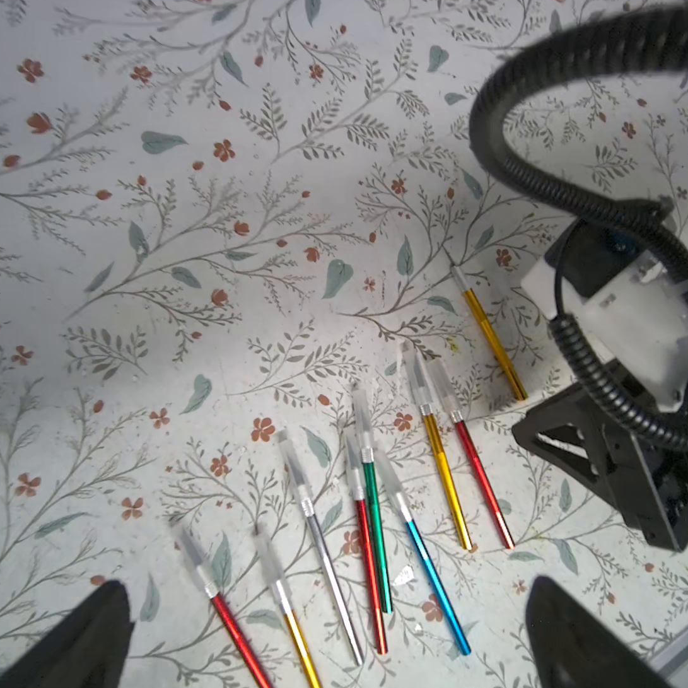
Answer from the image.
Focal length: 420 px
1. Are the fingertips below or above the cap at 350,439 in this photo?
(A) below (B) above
(A)
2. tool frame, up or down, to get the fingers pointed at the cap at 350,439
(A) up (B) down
(B)
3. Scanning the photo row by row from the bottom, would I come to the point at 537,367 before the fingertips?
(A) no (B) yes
(A)
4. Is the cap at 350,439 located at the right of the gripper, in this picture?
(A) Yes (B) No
(A)
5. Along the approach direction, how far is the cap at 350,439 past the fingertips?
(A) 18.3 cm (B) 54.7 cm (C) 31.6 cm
(A)
